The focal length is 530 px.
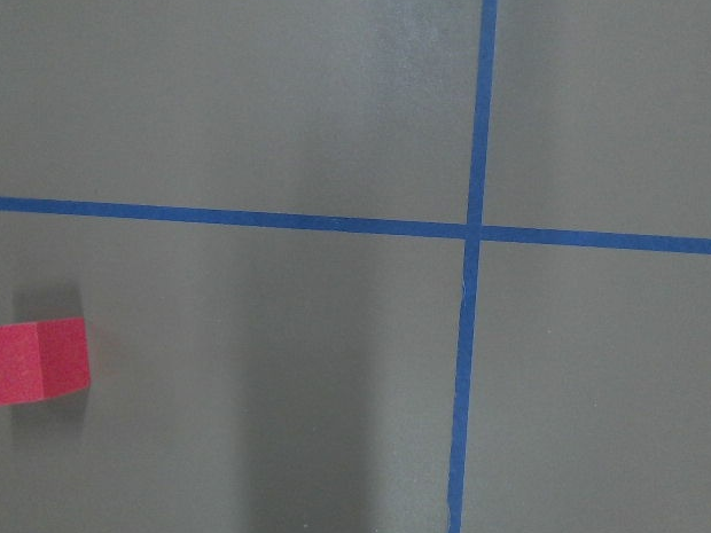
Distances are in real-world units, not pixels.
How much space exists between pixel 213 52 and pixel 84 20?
10.1cm

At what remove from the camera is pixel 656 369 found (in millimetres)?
349

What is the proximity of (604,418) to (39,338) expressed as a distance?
371 mm

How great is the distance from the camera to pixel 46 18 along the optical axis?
38.9 centimetres

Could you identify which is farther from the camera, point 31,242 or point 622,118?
point 31,242

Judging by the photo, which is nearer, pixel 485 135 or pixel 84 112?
pixel 485 135

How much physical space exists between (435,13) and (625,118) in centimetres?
14.7

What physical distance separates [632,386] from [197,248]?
12.27 inches

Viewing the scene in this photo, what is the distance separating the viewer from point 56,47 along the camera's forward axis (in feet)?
1.27

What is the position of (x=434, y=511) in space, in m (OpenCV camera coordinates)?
(0.054, 0.168, 0.360)

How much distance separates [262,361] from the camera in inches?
14.63

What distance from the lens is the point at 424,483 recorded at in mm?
361

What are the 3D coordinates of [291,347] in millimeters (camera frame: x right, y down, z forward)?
(-44, 57, 370)

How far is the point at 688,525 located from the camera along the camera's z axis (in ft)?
1.14

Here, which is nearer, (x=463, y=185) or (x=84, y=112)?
(x=463, y=185)

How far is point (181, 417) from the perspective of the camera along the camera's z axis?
376mm

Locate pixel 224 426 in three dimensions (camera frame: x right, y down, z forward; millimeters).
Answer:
(-93, 113, 373)

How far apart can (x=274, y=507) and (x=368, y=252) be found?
0.19 meters

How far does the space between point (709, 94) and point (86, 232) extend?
17.29 inches

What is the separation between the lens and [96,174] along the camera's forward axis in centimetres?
38.4

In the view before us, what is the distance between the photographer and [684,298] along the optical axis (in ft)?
1.14
